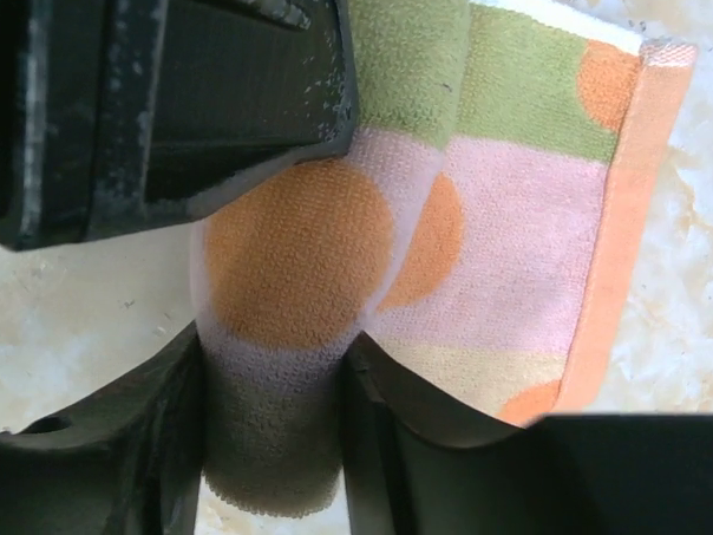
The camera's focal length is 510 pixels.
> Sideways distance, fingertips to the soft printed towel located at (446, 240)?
Right: 5.1 centimetres.
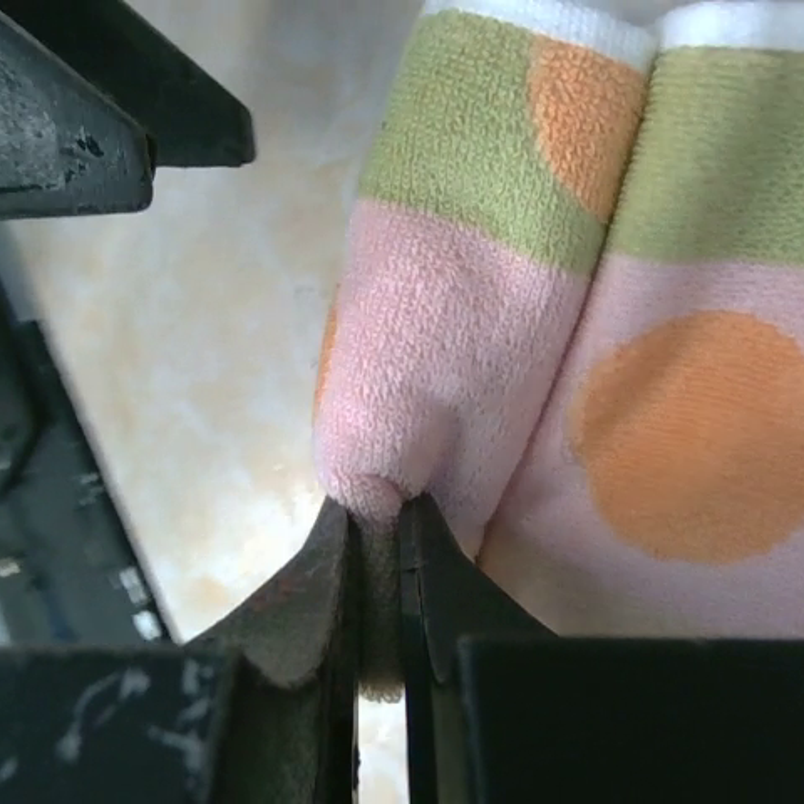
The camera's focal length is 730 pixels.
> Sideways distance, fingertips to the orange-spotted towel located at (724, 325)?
Right: 5.5 centimetres.
